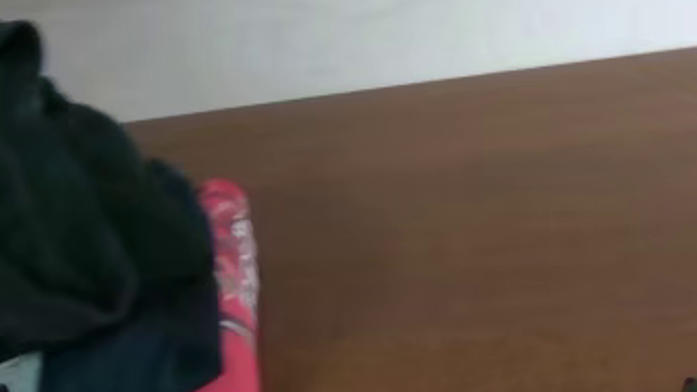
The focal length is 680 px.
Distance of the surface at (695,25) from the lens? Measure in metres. About 0.590 metres.
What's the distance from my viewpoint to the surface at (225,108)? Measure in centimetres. About 62.4 centimetres.
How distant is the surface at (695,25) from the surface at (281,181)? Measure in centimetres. About 39.7 centimetres.
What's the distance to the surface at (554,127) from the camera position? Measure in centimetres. About 50.2 centimetres.
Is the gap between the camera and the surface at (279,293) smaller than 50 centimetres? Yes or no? Yes.
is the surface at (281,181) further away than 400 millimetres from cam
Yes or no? Yes.
